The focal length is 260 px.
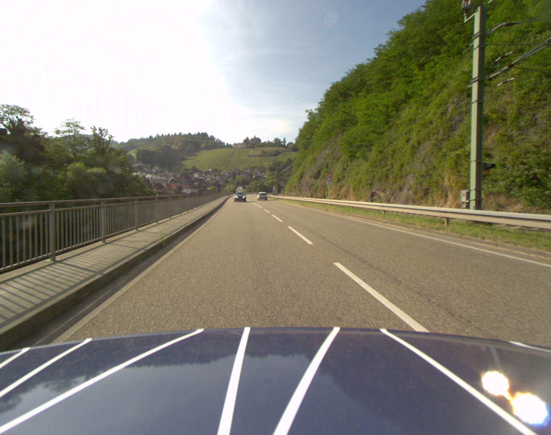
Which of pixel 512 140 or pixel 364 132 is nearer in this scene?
pixel 512 140

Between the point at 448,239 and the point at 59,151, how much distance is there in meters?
65.9

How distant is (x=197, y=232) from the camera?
430 inches

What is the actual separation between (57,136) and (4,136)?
48.9 ft

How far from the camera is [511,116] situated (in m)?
17.9

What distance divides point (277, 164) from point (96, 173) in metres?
36.4

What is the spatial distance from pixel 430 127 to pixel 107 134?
229ft

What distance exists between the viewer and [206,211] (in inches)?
770

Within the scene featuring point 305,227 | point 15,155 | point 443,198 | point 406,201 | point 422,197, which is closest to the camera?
point 305,227

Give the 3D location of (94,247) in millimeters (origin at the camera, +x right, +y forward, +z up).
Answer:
(-4699, 6462, -772)

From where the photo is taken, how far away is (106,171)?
162ft

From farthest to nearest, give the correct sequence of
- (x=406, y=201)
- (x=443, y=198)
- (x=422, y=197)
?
1. (x=406, y=201)
2. (x=422, y=197)
3. (x=443, y=198)

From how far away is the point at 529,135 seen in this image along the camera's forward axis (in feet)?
55.8

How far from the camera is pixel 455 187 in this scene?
68.2 ft

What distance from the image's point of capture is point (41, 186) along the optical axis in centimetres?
3212

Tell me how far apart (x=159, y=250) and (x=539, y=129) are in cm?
2122

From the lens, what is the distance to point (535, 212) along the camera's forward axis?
51.7 feet

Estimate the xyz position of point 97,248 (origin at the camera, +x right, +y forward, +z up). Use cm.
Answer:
(-481, 672, -84)

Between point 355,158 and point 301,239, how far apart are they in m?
33.3

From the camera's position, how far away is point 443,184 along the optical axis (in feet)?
71.9

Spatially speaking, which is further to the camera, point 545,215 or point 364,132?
point 364,132

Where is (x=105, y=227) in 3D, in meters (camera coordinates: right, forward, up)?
(-4.76, 6.96, -0.29)

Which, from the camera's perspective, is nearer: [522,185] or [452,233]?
[452,233]
